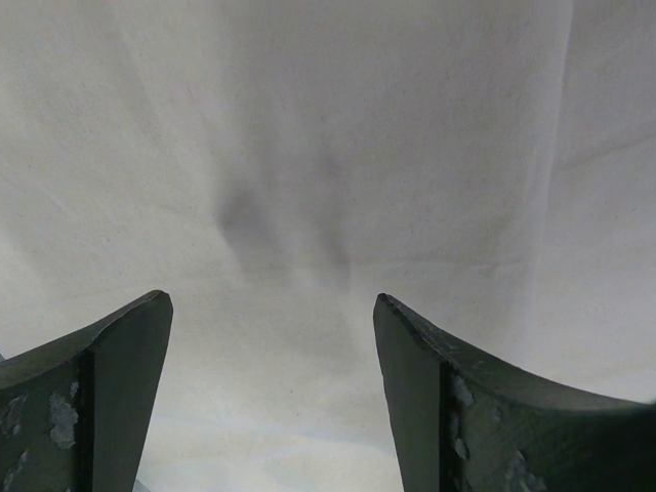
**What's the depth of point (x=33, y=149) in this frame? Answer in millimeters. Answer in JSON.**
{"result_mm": 154}

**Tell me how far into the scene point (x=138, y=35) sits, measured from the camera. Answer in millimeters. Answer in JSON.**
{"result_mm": 135}

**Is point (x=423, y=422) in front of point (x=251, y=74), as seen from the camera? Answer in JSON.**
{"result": true}

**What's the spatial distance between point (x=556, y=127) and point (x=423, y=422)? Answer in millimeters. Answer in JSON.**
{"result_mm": 122}

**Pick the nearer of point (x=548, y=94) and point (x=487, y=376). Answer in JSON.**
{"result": "point (x=487, y=376)"}

